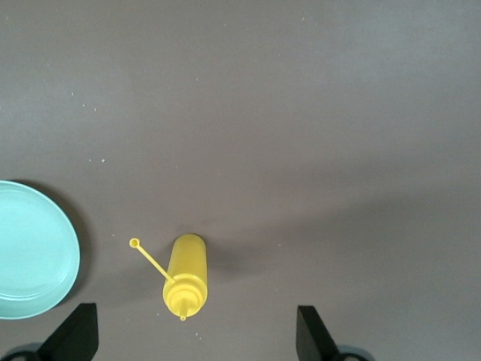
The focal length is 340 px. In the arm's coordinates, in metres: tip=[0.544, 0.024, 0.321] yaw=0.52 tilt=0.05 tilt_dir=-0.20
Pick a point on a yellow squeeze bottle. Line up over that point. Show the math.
Yellow squeeze bottle: pixel (184, 280)
Where the gripper would land: (204, 197)
Error right in the image ≈ -0.022 m
Error up in the image ≈ -0.065 m
Image right, in the arm's axes = (cos(yaw), sin(yaw)) = (cos(0.52), sin(0.52)) = (0.868, 0.497)
Image up, in the arm's axes = (-sin(yaw), cos(yaw)) = (-0.497, 0.868)
Move = error right × image right + error up × image up = -0.022 × (0.868, 0.497) + (-0.065) × (-0.497, 0.868) = (0.013, -0.067) m
New position = tip + move = (0.544, 0.024) + (0.013, -0.067) = (0.557, -0.043) m
Distance to move = √(0.013² + (-0.067)²) = 0.068 m
Lined up already (within 0.02 m)? 0.068 ≥ 0.02, so no
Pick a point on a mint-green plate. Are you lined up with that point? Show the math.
Mint-green plate: pixel (3, 249)
Where the gripper would land: (204, 197)
Error right in the image ≈ -0.288 m
Error up in the image ≈ -0.068 m
Image right, in the arm's axes = (cos(yaw), sin(yaw)) = (cos(0.52), sin(0.52)) = (0.868, 0.497)
Image up, in the arm's axes = (-sin(yaw), cos(yaw)) = (-0.497, 0.868)
Move = error right × image right + error up × image up = -0.288 × (0.868, 0.497) + (-0.068) × (-0.497, 0.868) = (-0.216, -0.202) m
New position = tip + move = (0.544, 0.024) + (-0.216, -0.202) = (0.328, -0.178) m
Distance to move = √((-0.216)² + (-0.202)²) = 0.296 m
Lined up (within 0.02 m)? 0.296 ≥ 0.02, so no
